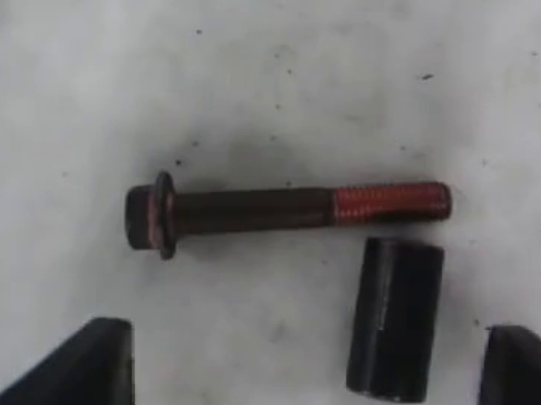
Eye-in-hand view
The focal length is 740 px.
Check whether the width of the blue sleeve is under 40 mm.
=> no blue sleeve visible
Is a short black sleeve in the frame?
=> yes
